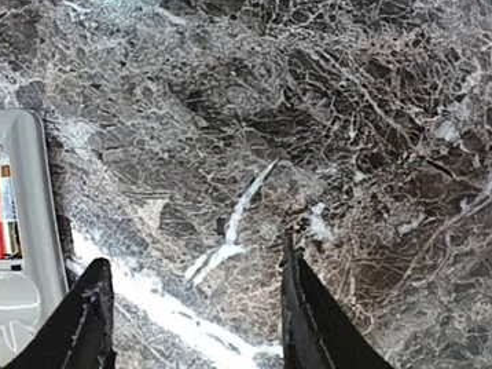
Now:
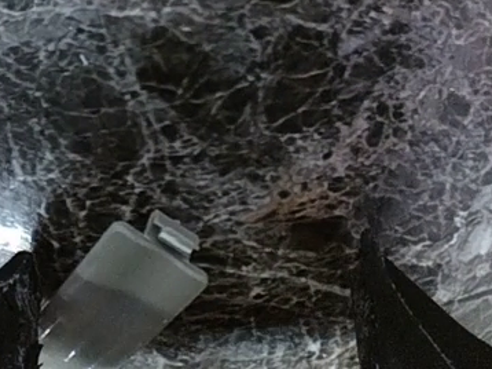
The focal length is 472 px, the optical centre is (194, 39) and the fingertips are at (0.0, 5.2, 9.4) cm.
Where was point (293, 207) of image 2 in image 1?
[374, 52]
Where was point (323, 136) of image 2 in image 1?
[396, 31]
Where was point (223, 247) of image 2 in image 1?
[340, 53]
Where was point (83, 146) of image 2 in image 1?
out of view
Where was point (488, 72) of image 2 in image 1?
[472, 50]
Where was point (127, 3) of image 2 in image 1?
out of view
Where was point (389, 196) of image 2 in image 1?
[412, 73]
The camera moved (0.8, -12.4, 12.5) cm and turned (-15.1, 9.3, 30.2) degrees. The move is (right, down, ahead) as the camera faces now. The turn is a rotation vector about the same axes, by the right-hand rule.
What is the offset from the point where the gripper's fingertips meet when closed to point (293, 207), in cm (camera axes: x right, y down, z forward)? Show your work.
In image 1: (374, 52)
Lens distortion: significant, but it mostly cancels in the depth
Without the rotation = (374, 52) rotated by (15.1, -9.3, -30.2) degrees = (250, -141)
Parallax in y = -141 - 207 = -348 px
Pixels from centre = -141 - 39 = -180 px
Depth = (focal length * move down - pixels from centre * move ahead) / parallax = (472 * (-12.4) - (-180) * 12.5) / (-348) = (-5852.8 - (-2250)) / (-348) = -3602.8 / (-348) = 10.4 cm
Right of the camera: about 2.3 cm
Down from the camera: about 3.9 cm
Offset = (right, down, depth) - fingertips = (2.3, 3.9, 10.4) - (0.0, 5.2, 9.4) = (2.3, -1.3, 1.0) cm
Is that point where the fingertips would close? maybe
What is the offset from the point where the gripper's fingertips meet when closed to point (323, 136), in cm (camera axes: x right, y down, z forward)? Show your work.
In image 1: (396, 31)
Lens distortion: significant, but it mostly cancels in the depth
Without the rotation = (396, 31) rotated by (15.1, -9.3, -30.2) degrees = (260, -172)
Parallax in y = -172 - 136 = -308 px
Pixels from centre = -172 - 39 = -211 px
Depth = (focal length * move down - pixels from centre * move ahead) / parallax = (472 * (-12.4) - (-211) * 12.5) / (-308) = (-5852.8 - (-2637.5)) / (-308) = -3215.3 / (-308) = 10.4 cm
Right of the camera: about 3.0 cm
Down from the camera: about 2.2 cm
Offset = (right, down, depth) - fingertips = (3.0, 2.2, 10.4) - (0.0, 5.2, 9.4) = (3.0, -3.0, 1.0) cm
Is that point where the fingertips would close? no
